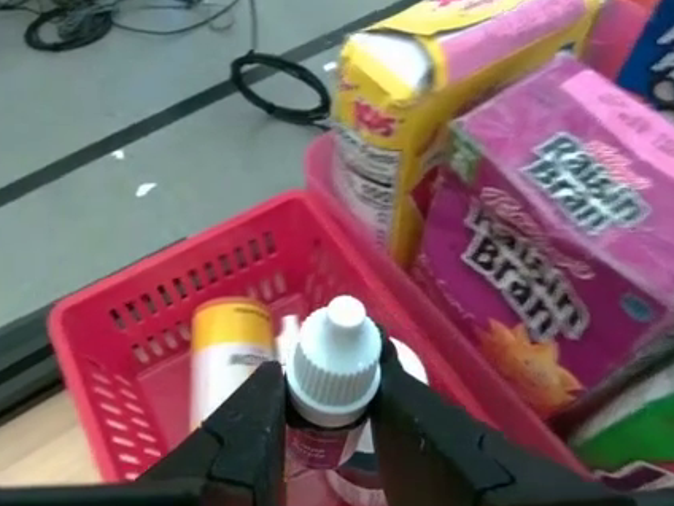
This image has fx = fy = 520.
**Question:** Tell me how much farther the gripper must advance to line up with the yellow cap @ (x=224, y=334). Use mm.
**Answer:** approximately 85 millimeters

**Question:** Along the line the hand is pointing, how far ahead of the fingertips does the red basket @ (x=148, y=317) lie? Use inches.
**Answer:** approximately 3.8 inches

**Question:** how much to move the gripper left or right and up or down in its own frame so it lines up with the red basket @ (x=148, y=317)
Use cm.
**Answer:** left 6.4 centimeters, then down 2.7 centimeters

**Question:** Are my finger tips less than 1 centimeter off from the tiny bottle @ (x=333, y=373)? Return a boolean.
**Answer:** false

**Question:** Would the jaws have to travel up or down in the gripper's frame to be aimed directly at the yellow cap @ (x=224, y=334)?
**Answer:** down

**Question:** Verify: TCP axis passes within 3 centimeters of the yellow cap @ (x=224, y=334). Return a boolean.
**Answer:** false

